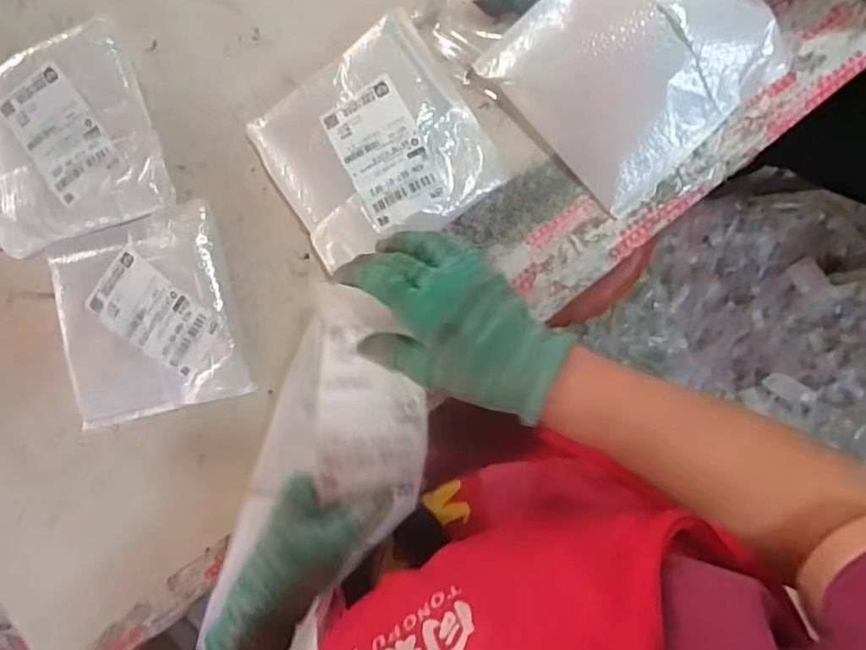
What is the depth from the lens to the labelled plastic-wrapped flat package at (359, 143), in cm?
55.3
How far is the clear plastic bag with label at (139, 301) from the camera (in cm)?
60.5
